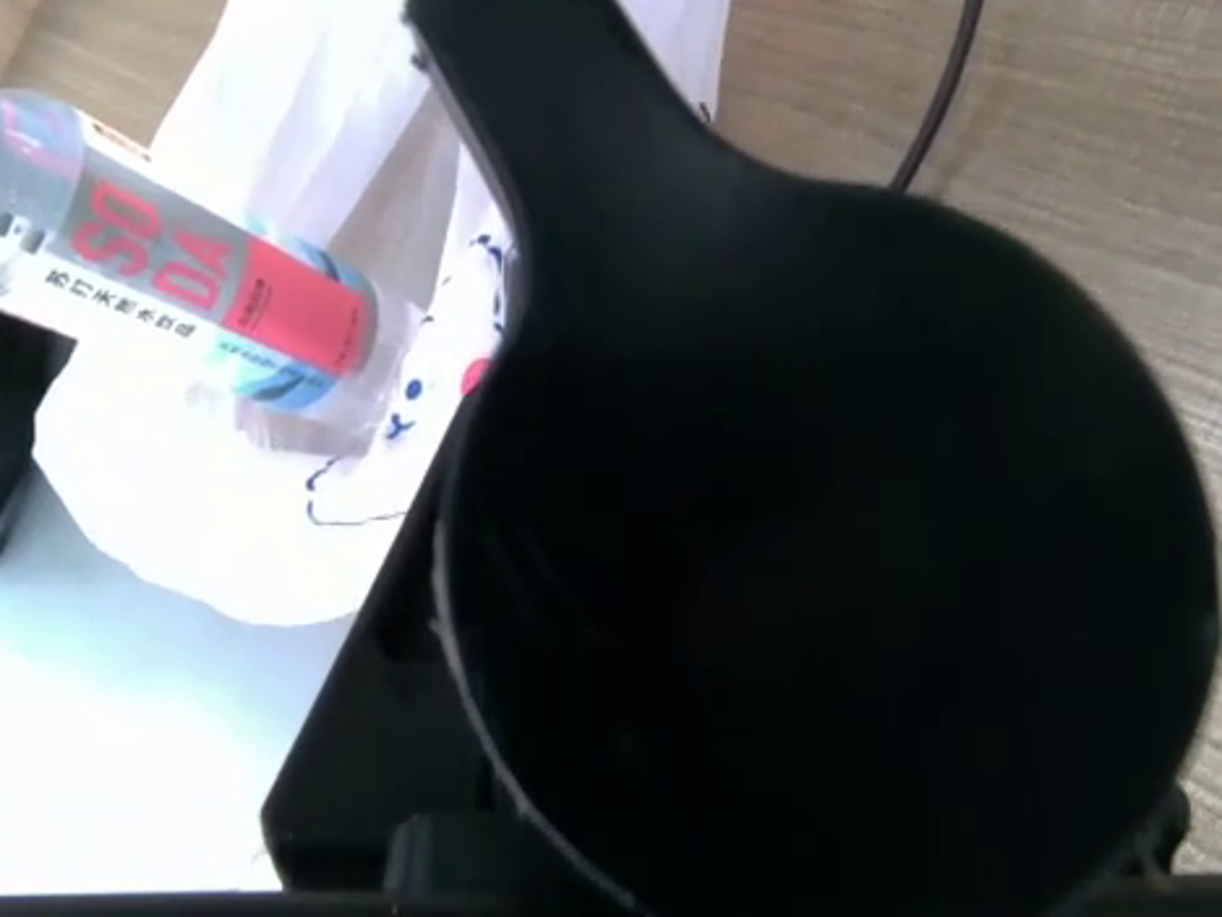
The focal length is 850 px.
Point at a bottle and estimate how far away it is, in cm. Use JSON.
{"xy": [24, 202], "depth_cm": 20.7}
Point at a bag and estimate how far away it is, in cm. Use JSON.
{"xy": [309, 137], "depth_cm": 35.5}
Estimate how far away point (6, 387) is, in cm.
161.4
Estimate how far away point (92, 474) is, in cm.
27.7
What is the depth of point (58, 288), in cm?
22.0
